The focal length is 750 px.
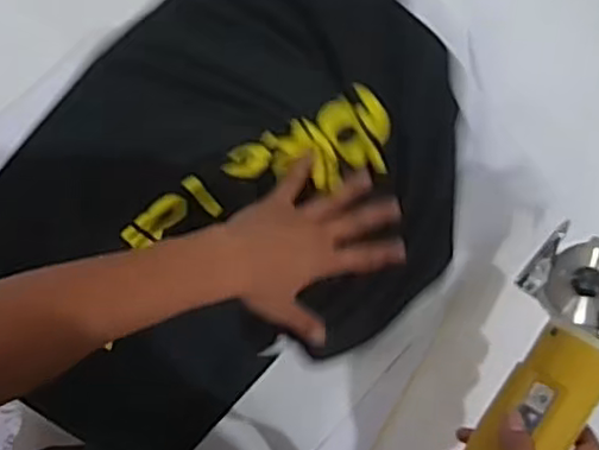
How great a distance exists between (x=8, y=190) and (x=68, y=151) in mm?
60

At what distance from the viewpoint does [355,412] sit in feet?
2.182

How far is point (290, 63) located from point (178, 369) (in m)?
0.286

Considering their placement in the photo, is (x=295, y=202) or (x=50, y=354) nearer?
(x=50, y=354)

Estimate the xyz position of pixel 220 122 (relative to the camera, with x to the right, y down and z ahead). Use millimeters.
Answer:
(-69, -89, 645)

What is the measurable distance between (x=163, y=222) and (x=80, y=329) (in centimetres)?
18.4

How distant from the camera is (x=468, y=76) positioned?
677mm

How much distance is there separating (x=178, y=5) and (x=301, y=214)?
0.206 metres

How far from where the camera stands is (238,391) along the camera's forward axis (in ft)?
2.131

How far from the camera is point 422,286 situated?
2.172 ft

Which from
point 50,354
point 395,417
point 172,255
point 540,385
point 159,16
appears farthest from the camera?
point 395,417

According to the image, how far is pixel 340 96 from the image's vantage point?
66.7 cm

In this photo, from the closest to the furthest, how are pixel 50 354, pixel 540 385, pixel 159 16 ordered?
pixel 50 354
pixel 540 385
pixel 159 16

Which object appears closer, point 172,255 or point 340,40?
point 172,255

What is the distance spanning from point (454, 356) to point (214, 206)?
257 millimetres

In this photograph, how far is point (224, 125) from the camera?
2.120 feet

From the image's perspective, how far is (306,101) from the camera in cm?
66.9

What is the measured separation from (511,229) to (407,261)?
0.109m

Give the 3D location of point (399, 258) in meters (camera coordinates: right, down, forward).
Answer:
(0.087, 0.029, 0.650)

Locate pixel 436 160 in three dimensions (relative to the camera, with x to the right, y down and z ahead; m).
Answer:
(0.123, -0.057, 0.675)

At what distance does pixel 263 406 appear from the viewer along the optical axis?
65.5cm

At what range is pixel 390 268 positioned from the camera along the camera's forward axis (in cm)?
65.2

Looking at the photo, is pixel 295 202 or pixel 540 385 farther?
pixel 295 202
